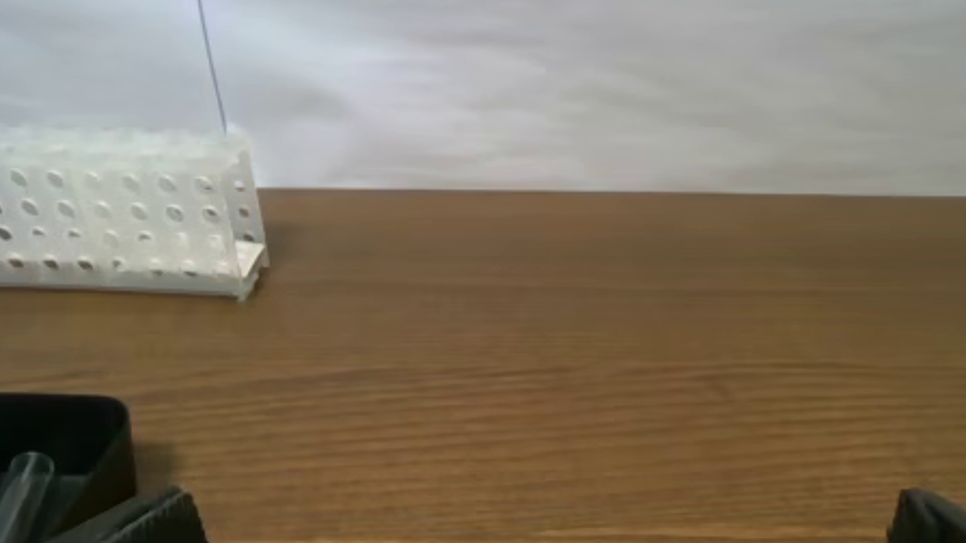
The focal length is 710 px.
Exercise: find the lateral displacement from the fingertips to the white rack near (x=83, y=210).
[A] left 30.3 cm
[B] right 30.3 cm
=> [A]
How far past the fingertips, in the pointing direction, is the white rack?
[A] 18.2 cm
[B] 50.9 cm
[C] 30.4 cm
=> [C]
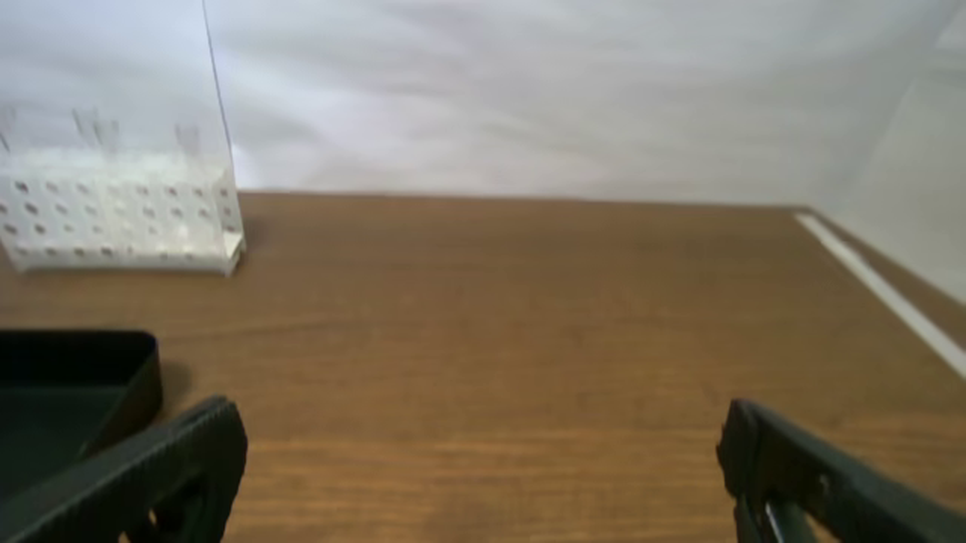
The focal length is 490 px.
Exercise: find the lateral displacement from the fingertips to the tray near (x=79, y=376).
[A] left 26.7 cm
[B] right 26.7 cm
=> [A]
How far past the fingertips, in the pointing direction, is the tray?
[A] 28.9 cm
[B] 13.9 cm
[C] 20.0 cm
[D] 9.6 cm
=> [B]
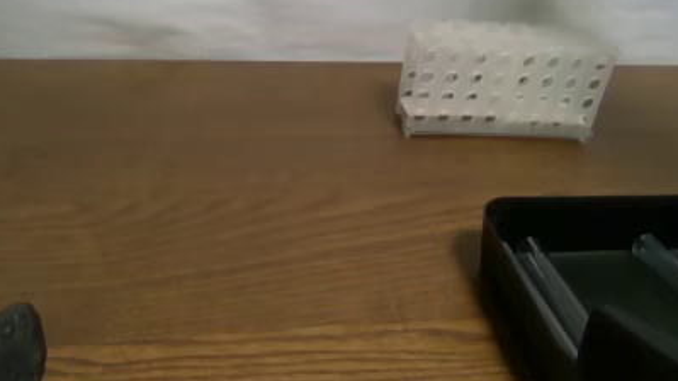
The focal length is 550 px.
Exercise: find the lateral displacement from the fingertips to the black tray near (x=585, y=228).
[A] left 18.1 cm
[B] right 18.1 cm
=> [B]
How far past the fingertips, in the pointing direction, is the black tray near (x=585, y=228)?
[A] 13.8 cm
[B] 23.9 cm
=> [B]
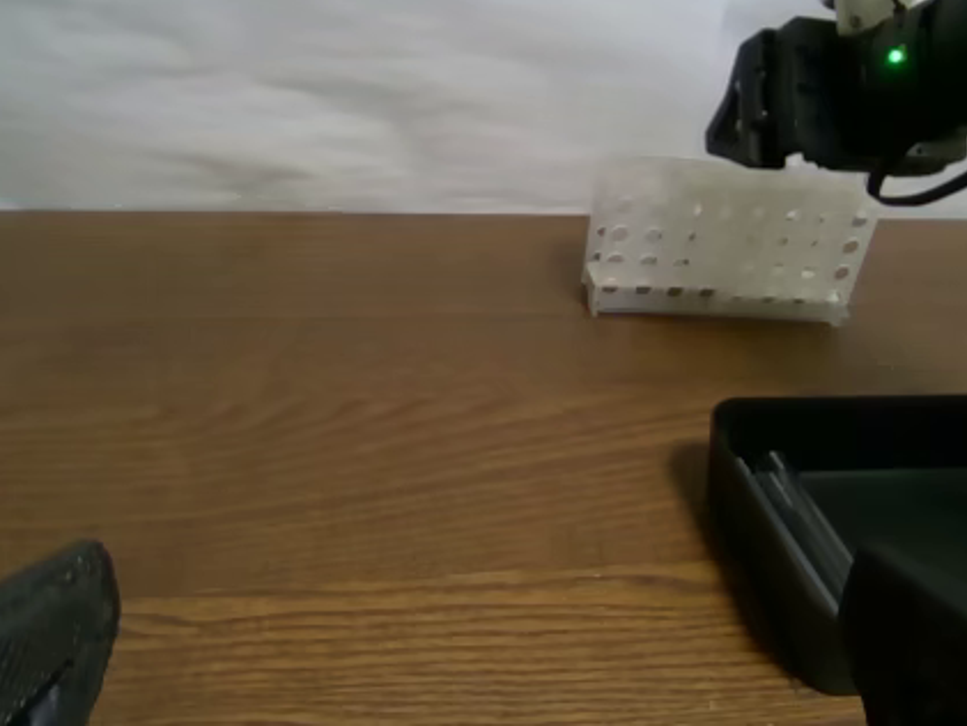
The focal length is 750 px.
Exercise: find the lateral displacement from the fingertips to the black tray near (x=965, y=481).
[A] right 24.6 cm
[B] left 24.6 cm
=> [A]
How far past the fingertips, in the pointing direction, is the black tray?
[A] 35.0 cm
[B] 23.9 cm
=> [B]
